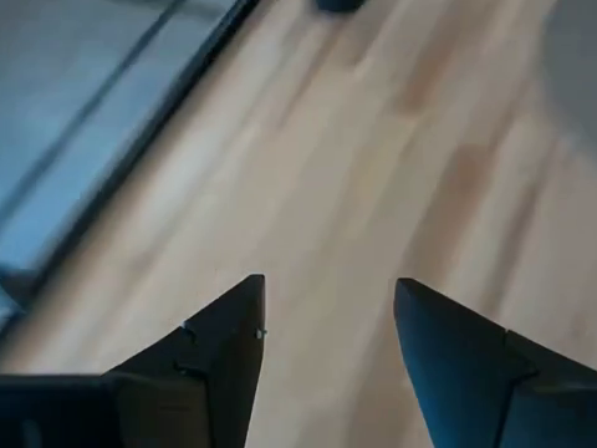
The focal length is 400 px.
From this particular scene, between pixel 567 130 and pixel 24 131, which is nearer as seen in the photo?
pixel 567 130

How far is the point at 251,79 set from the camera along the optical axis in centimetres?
51.5

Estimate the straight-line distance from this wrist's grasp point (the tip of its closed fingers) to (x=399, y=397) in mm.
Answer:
254

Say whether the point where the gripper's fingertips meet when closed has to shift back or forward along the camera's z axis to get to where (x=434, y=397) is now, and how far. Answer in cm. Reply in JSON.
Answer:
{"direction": "back", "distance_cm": 2.5}

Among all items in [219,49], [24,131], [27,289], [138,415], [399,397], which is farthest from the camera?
[24,131]

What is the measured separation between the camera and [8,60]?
224.9cm

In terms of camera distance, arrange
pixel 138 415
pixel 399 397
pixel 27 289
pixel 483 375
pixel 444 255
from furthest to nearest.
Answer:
1. pixel 27 289
2. pixel 444 255
3. pixel 399 397
4. pixel 483 375
5. pixel 138 415

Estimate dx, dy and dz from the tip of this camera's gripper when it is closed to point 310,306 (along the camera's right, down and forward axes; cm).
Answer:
(0.0, 5.6, 26.1)

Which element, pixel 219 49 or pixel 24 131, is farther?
pixel 24 131

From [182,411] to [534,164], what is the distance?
416mm

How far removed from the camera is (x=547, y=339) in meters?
0.316

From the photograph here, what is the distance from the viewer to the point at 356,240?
1.275ft

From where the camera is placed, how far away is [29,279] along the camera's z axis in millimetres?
443

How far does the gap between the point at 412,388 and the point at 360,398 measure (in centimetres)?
4.3

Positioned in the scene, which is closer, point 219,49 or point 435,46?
point 435,46

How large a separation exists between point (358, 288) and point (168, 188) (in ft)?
0.818

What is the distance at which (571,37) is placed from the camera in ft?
1.408

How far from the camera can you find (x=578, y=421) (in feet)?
0.156

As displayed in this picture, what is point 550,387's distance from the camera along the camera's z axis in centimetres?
5.5

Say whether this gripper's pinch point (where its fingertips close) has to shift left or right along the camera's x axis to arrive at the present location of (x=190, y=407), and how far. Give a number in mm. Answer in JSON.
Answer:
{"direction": "left", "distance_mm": 25}

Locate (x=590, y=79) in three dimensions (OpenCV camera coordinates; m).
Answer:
(0.296, -0.147, 0.403)

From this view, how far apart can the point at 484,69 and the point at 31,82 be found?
2.375 m

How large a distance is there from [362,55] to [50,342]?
1.554 ft

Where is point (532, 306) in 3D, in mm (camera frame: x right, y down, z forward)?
(194, 68, 328)

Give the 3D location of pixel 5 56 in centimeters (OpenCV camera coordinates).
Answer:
(-165.0, -94.3, 226.8)

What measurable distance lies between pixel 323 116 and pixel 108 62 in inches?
77.39

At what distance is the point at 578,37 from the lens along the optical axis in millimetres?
427
